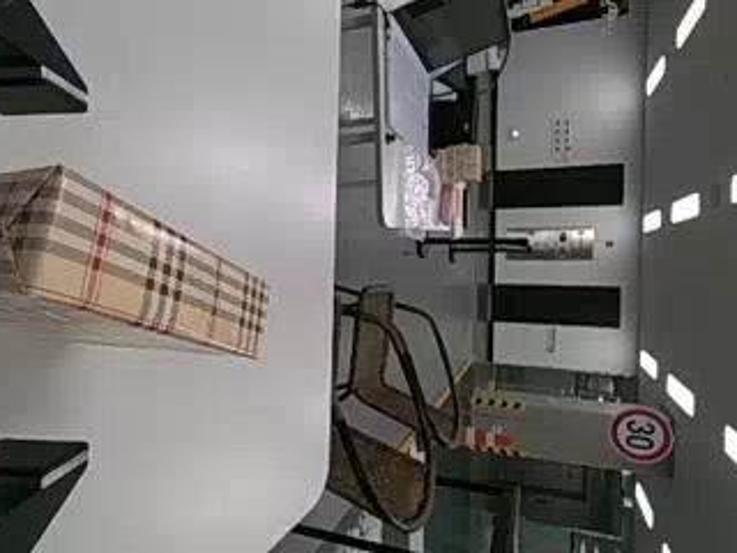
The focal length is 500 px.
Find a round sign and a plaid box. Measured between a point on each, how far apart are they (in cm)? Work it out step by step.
Round sign: at (641, 432), depth ≈ 404.1 cm
Plaid box: at (33, 254), depth ≈ 10.7 cm
Gap in the image plane ≈ 296.6 cm
Depth gap = 404.1 - 10.7 = 393.4 cm
Straight-line distance = sqrt(gap in the image plane^2 + depth gap^2) = sqrt(296.6^2 + 393.4^2) = 492.7 cm
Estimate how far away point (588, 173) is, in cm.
878.1
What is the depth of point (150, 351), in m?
0.293
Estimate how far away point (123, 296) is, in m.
0.127
